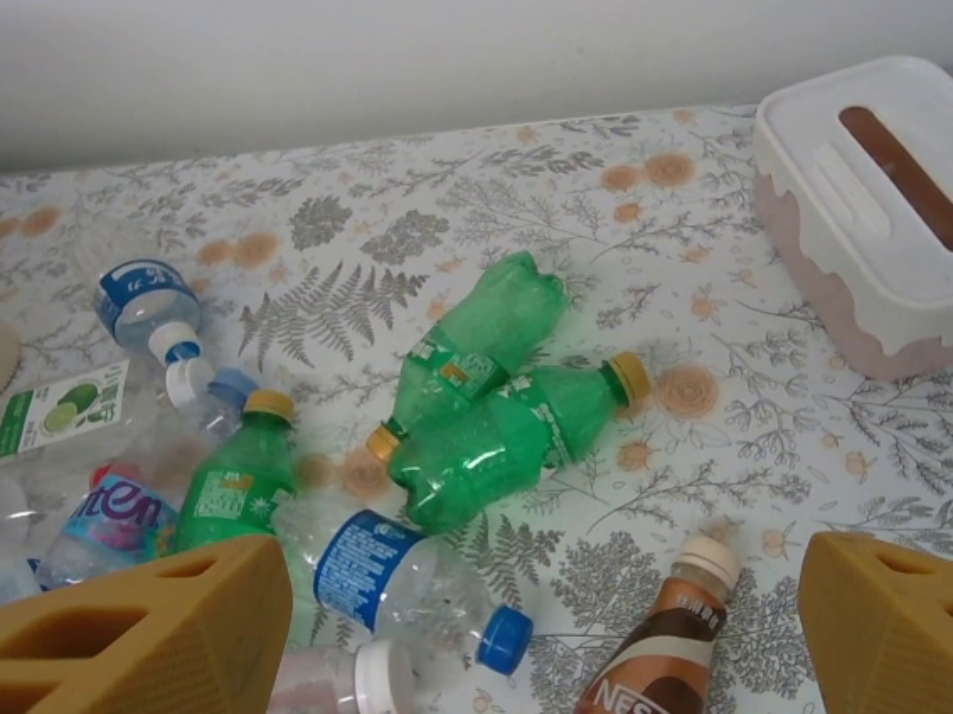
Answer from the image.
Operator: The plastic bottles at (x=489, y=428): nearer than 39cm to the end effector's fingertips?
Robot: yes
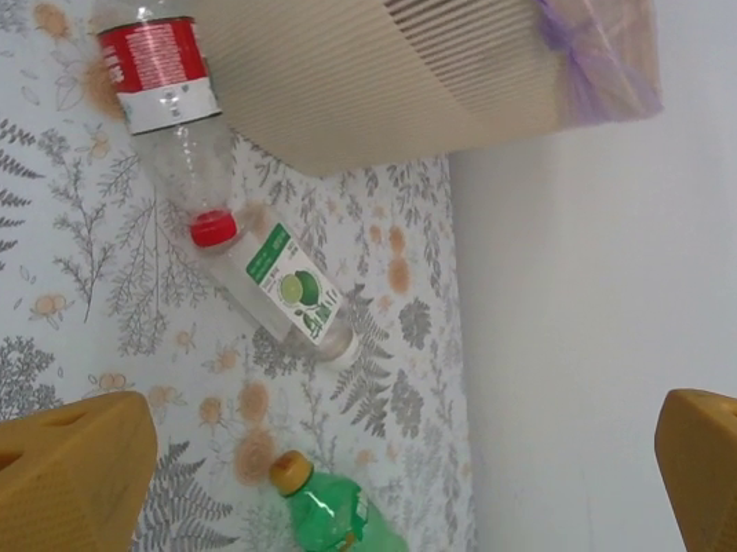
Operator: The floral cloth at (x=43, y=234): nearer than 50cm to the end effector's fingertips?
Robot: yes
